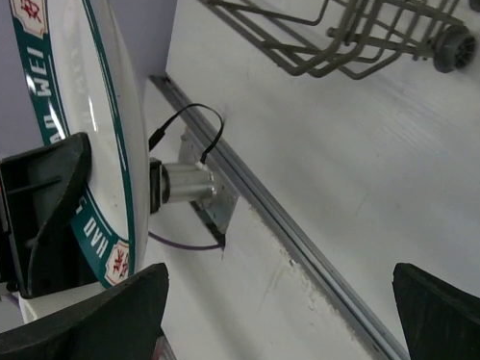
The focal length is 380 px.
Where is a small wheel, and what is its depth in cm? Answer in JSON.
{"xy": [455, 44], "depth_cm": 28.2}
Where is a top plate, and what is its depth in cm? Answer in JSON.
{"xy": [81, 80], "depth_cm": 21.9}
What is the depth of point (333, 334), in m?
0.46
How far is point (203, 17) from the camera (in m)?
0.60
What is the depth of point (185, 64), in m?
0.67
